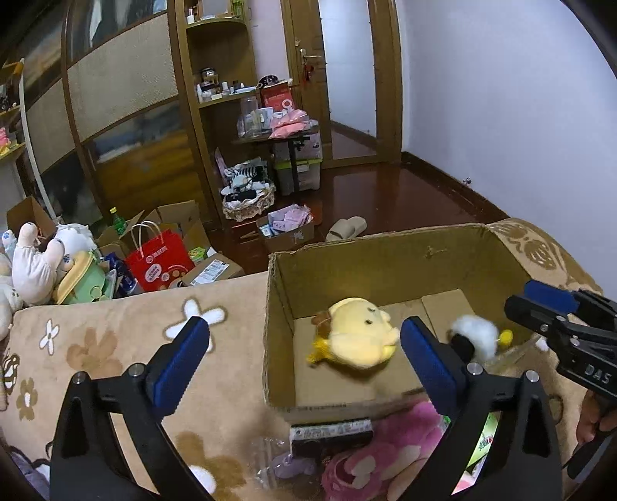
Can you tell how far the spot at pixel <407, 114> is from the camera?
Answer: Measured from the camera, the spot at pixel <407, 114> is 1.665 m away.
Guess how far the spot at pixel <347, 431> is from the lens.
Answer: The scene depth at the spot at pixel <347, 431> is 0.141 m.
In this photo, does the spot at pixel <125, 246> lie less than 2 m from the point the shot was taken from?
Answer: Yes.
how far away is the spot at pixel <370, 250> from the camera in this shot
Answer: The spot at pixel <370, 250> has a depth from the camera of 0.228 m.
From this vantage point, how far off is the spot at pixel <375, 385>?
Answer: The distance between the camera and the spot at pixel <375, 385> comes out to 0.210 m.
